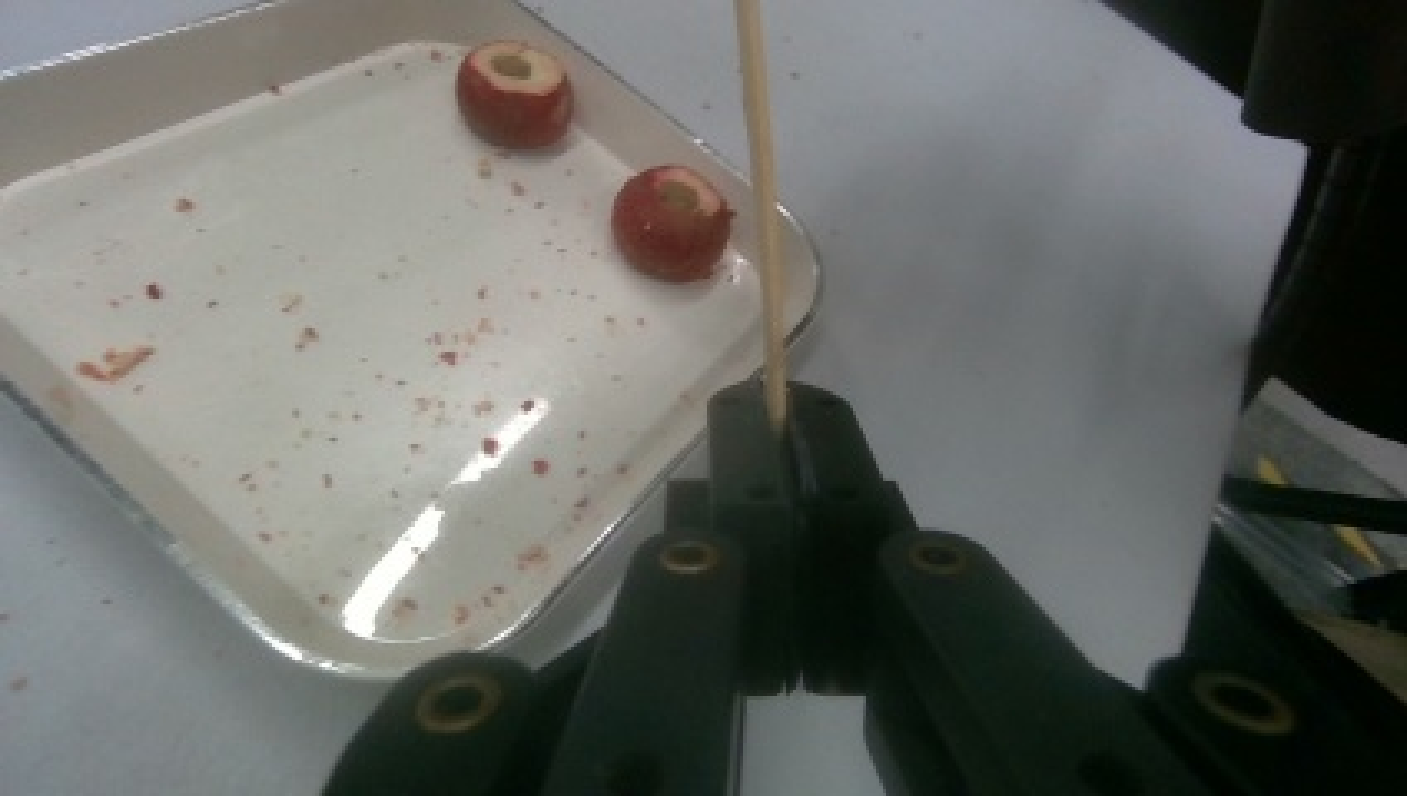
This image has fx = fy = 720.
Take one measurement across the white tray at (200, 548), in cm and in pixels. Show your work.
Actual span ≈ 14.9 cm
Edge pixels: (86, 53), (629, 516)
Span in pixels = √((629 - 86)² + (516 - 53)²) = 714 px
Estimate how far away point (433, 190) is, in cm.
17.9
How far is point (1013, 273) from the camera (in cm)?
24.2
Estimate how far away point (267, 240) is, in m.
0.16
